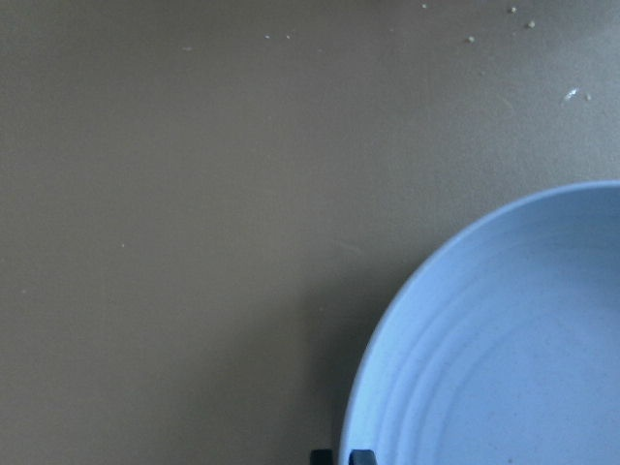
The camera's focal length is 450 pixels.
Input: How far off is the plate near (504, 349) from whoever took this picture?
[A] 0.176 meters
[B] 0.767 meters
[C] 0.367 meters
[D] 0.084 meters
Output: [A] 0.176 meters
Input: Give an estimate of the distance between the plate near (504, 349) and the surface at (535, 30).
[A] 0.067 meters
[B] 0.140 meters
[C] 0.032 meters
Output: [B] 0.140 meters
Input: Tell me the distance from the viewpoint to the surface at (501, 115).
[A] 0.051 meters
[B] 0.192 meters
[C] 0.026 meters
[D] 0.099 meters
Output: [B] 0.192 meters
